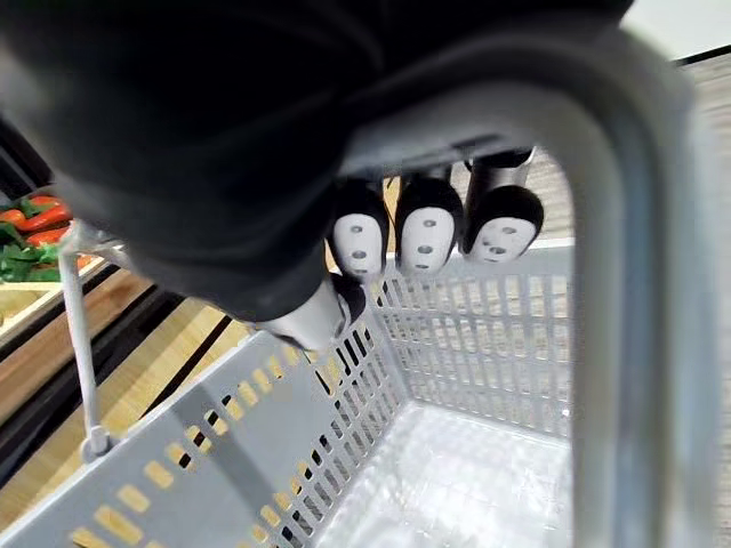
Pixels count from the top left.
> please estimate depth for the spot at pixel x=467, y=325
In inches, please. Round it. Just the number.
11
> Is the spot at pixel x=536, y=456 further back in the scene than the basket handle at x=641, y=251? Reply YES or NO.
YES
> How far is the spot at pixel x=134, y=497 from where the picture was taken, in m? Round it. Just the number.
0.18
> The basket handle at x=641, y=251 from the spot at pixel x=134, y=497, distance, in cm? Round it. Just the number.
24
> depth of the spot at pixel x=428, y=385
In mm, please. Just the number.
347
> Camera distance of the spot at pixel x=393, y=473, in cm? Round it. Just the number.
32
